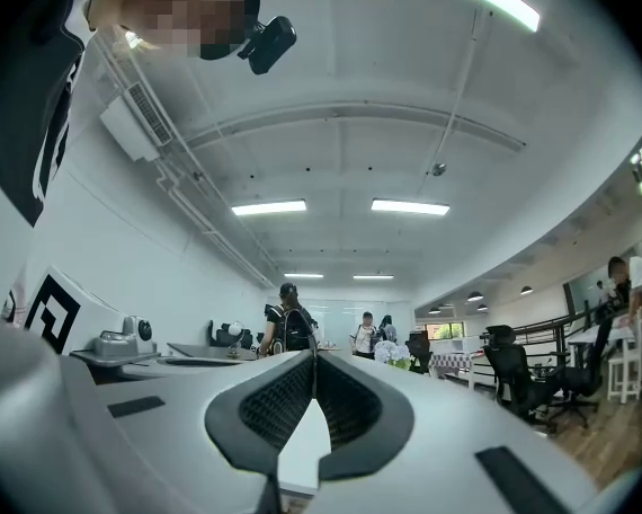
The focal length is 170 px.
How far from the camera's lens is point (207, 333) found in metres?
3.304

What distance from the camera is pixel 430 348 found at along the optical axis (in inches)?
113.23

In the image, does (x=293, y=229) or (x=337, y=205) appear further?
(x=293, y=229)

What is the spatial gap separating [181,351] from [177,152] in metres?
2.813

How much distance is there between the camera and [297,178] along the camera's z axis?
300.2 cm

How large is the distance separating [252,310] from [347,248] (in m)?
3.760

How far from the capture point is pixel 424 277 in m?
5.108

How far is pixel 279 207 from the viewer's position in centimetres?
249.2

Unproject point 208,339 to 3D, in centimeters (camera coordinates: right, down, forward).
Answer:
(-265.3, 194.5, 330.3)

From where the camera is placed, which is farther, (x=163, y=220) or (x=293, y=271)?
(x=293, y=271)

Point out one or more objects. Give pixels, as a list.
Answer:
- flowers [394, 353]

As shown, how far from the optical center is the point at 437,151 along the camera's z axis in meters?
1.652

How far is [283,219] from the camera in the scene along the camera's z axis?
412.3cm

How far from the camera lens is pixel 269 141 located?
90.58 inches

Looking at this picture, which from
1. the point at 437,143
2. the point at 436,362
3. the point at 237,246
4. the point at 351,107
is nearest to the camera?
the point at 351,107

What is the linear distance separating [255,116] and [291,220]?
8.606ft

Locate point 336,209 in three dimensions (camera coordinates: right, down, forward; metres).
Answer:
(0.340, -1.069, 3.704)

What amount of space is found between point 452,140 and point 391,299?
507.6 centimetres
